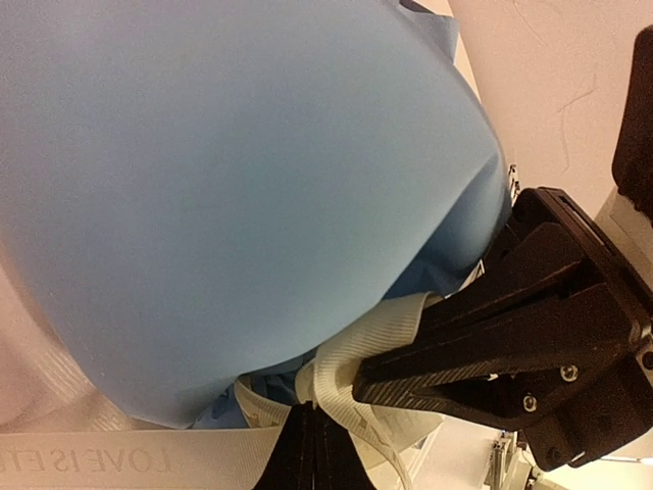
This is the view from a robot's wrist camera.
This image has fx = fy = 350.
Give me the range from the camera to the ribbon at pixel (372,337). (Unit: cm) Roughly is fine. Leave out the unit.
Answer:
9
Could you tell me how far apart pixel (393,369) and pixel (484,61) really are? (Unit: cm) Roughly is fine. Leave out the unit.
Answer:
62
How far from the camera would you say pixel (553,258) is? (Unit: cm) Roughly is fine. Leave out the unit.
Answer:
9
